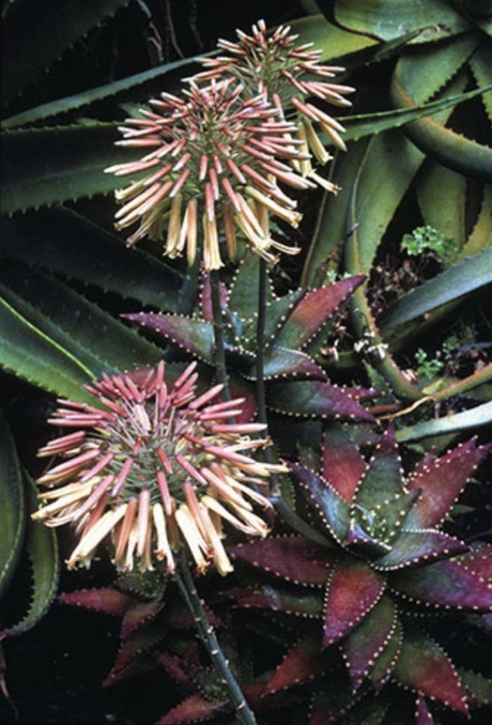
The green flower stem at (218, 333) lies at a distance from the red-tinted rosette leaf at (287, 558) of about 0.203 m.
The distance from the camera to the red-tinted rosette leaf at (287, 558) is 1.100 m.
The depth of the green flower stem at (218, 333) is 0.984 m.
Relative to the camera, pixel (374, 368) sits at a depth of 1.252 m.
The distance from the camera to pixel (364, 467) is 1.139 m.
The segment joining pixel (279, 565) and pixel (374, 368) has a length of 0.228 m.
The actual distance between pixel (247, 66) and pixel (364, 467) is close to 0.328 m.
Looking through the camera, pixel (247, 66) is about 0.970 m away.
